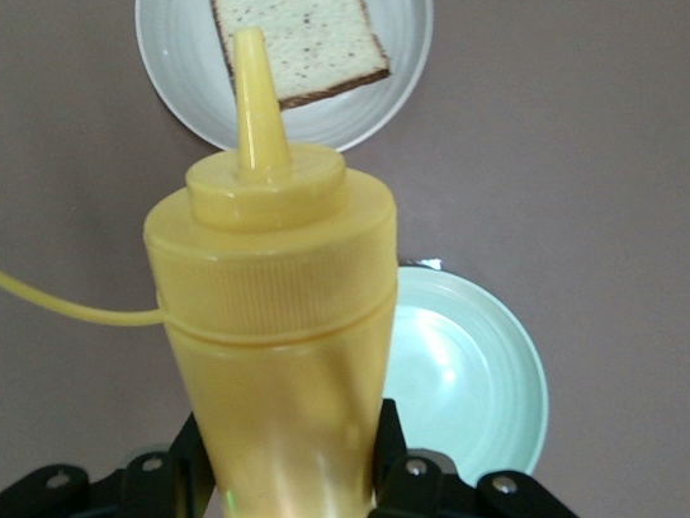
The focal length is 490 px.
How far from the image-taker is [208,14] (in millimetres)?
338

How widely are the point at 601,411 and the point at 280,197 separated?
368 millimetres

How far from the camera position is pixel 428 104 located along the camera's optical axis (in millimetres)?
358

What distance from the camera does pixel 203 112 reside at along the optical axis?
1.113ft

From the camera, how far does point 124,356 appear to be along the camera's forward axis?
358mm

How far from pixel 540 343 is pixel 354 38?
10.22 inches

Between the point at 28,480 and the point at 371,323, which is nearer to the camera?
the point at 28,480

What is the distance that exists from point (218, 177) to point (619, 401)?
380 mm

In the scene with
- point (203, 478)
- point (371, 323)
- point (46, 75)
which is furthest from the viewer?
point (46, 75)

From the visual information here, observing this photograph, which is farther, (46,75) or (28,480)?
(46,75)

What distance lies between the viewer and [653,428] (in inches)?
14.93

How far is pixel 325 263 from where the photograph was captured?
0.338 feet

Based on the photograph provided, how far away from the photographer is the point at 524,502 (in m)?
0.10

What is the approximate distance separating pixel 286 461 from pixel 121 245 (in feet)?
0.91

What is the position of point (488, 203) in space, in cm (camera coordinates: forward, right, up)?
(36.4, 10.6, 4.1)

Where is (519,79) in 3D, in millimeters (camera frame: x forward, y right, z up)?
(361, 129, 133)

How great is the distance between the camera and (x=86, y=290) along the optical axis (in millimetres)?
354

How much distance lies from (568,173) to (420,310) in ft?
0.50

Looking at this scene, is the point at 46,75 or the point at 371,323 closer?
the point at 371,323

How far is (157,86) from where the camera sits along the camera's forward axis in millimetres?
322

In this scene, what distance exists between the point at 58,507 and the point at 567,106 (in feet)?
1.26

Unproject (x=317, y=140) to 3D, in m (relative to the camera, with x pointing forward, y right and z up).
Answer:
(0.345, -0.019, 0.084)

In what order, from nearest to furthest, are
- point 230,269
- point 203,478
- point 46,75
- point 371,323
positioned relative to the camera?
1. point 230,269
2. point 203,478
3. point 371,323
4. point 46,75
